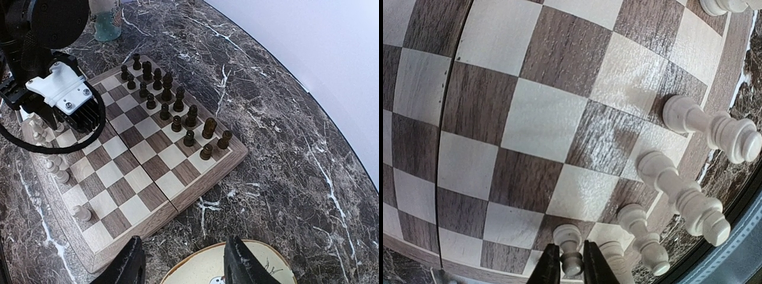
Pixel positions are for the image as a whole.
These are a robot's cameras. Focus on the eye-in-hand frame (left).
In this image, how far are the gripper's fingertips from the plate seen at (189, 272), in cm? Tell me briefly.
16.3 centimeters from the fingertips.
